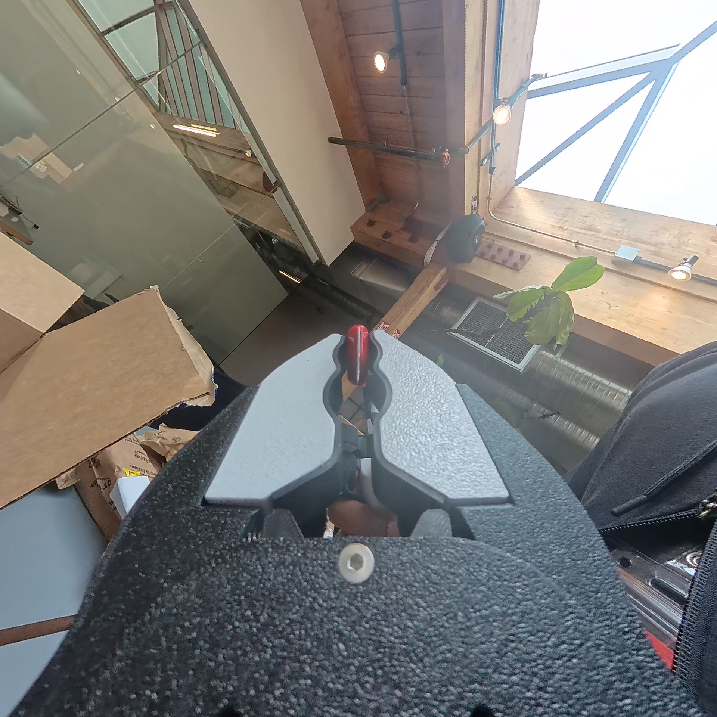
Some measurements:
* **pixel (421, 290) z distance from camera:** 276.1 centimeters
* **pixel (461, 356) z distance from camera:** 335.5 centimeters
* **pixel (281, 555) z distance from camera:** 5.1 centimeters
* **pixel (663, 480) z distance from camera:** 23.3 centimeters
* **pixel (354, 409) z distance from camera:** 318.1 centimeters
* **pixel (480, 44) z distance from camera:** 174.8 centimeters
